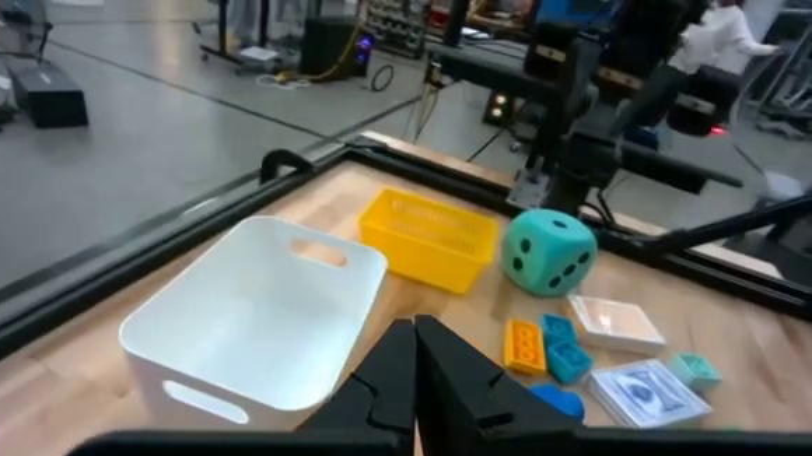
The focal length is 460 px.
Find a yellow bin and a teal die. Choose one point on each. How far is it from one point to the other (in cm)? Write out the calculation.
Yellow bin: at (440, 259), depth ≈ 49.7 cm
Teal die: at (549, 249), depth ≈ 51.3 cm
Gap in the image plane ≈ 12.7 cm
Depth gap = 51.3 - 49.7 = 1.6 cm
Straight-line distance = √(gap in the image plane² + depth gap²) = √(12.7² + 1.6²) = 12.8 cm
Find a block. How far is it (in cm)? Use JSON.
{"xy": [524, 343], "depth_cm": 43.7}
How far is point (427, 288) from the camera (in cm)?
52.1
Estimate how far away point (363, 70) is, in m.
5.25
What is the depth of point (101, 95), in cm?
350.4
